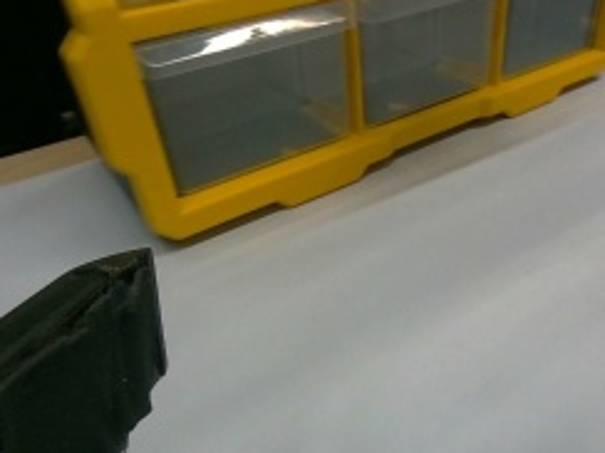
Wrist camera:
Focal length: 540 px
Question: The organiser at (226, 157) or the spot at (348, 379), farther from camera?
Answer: the organiser at (226, 157)

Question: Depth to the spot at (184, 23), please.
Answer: 253 mm

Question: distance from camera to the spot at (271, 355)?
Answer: 234 mm

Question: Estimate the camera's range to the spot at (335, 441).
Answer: 195 mm

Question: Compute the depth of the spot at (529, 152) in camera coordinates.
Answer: 350 mm

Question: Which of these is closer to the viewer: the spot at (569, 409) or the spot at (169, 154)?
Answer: the spot at (569, 409)

